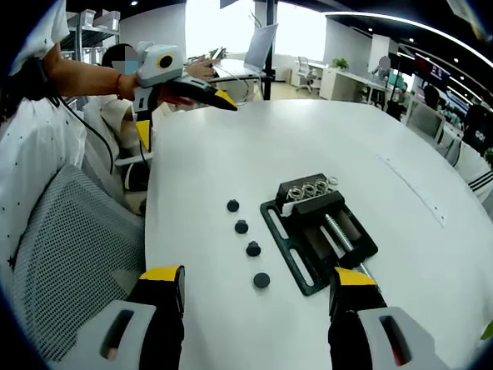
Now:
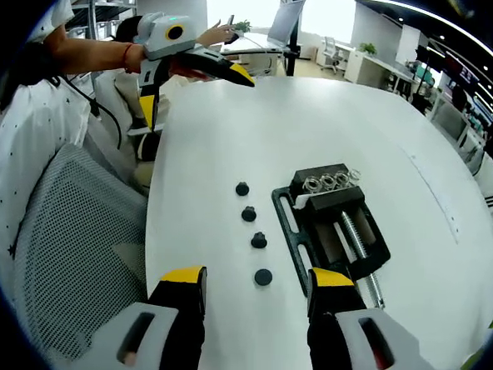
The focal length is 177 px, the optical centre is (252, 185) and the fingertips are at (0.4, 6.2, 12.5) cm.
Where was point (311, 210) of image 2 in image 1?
[297, 215]
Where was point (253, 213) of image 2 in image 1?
[245, 226]
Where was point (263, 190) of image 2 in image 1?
[252, 205]
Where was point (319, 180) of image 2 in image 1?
[301, 189]
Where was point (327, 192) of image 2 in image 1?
[310, 199]
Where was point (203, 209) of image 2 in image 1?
[198, 226]
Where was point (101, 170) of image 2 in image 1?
[100, 192]
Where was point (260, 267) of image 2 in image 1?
[257, 271]
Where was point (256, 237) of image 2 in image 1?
[250, 246]
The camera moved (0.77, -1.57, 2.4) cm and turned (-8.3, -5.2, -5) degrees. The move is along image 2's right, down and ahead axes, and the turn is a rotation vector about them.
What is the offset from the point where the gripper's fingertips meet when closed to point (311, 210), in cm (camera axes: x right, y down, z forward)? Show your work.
Match in image 1: (297, 215)
Lens distortion: small
With the camera's turn undone = (297, 215) rotated by (8.3, 5.2, 5) degrees = (312, 194)
Parallax in y = 194 - 210 = -16 px
Pixels from centre = 194 - 185 = 9 px
Depth = (focal length × move down - pixels from centre × move ahead) / parallax = (177 × (-1.57) - 9 × 2.4) / (-16) = (-277.89 - 21.6) / (-16) = -299.49 / (-16) = 18.7 cm
Right of the camera ≈ 6.6 cm
Down from the camera ≈ 2.8 cm
From the fingertips = (right, down, depth) - fingertips = (6.6, 2.8, 18.7) - (0.4, 6.2, 12.5) = (6.2, -3.4, 6.2) cm
If I closed now, would that point be between the fingertips? no
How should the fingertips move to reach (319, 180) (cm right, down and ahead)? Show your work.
Match in image 1: (301, 189)
Lens distortion: small
With the camera's turn undone = (301, 189) rotated by (8.3, 5.2, 5) degrees = (320, 168)
Parallax in y = 168 - 180 = -12 px
Pixels from centre = 168 - 185 = -17 px
Depth = (focal length × move down - pixels from centre × move ahead) / parallax = (177 × (-1.57) - (-17) × 2.4) / (-12) = (-277.89 - (-40.8)) / (-12) = -237.09 / (-12) = 19.8 cm
Right of the camera ≈ 7.9 cm
Down from the camera ≈ -0.6 cm
From the fingertips = (right, down, depth) - fingertips = (7.9, -0.6, 19.8) - (0.4, 6.2, 12.5) = (7.5, -6.8, 7.3) cm
If I closed now, would that point be between the fingertips? no
